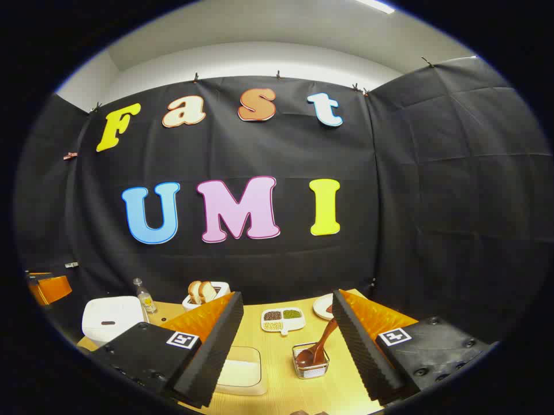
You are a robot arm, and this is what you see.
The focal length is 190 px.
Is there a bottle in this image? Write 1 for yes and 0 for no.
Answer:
1
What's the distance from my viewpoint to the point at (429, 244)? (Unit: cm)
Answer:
61.0 cm
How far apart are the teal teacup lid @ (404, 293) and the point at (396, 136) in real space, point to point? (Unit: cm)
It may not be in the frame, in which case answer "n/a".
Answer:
n/a
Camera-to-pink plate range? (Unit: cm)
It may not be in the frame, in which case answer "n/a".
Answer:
n/a
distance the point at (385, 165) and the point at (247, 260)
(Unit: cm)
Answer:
92.9 cm
